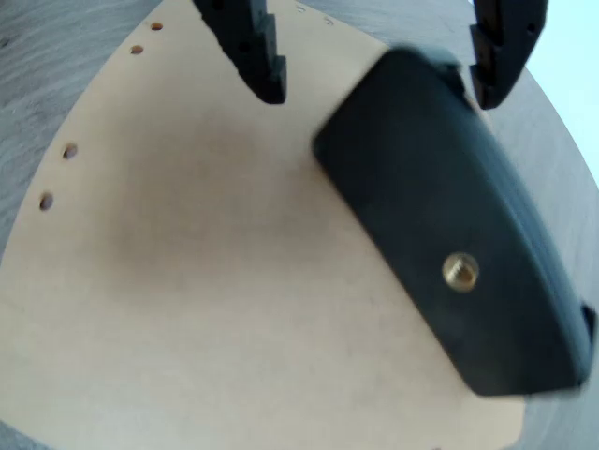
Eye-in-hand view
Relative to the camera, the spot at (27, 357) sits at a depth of 10.1 cm.
